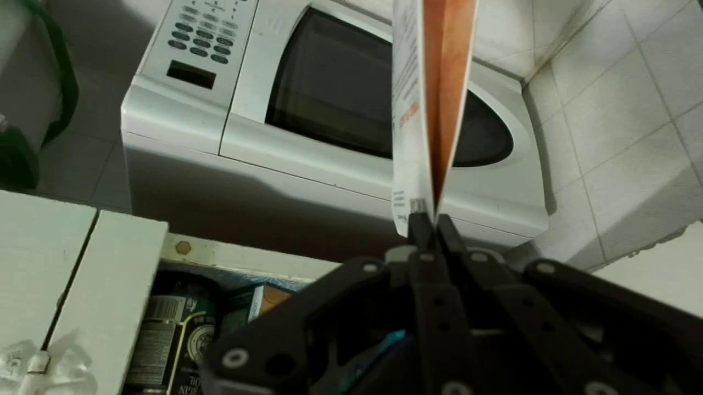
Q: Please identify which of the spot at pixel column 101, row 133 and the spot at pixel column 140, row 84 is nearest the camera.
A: spot at pixel column 140, row 84
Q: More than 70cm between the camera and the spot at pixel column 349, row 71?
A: No
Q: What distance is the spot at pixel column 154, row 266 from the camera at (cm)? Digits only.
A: 29.4
